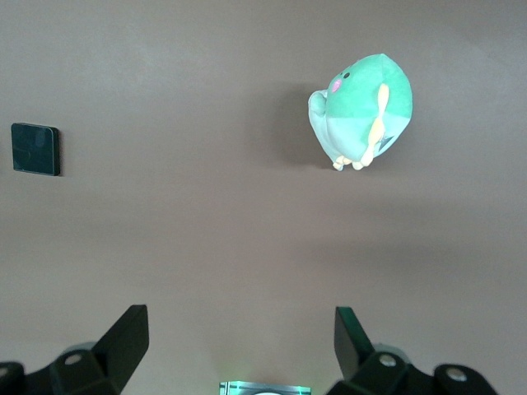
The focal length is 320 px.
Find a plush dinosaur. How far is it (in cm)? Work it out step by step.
Position in the image: (359, 115)
Opposite edges: (336, 76), (389, 146)
Apparent size = √((389 - 336)² + (146 - 76)²) = 88 px
True size ≈ 10.6 cm
Distance = focal length × true size / apparent size = 320 × 10.6 / 88 = 38.5 cm
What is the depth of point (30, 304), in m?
0.635
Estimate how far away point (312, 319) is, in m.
0.629
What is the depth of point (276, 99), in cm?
53.2
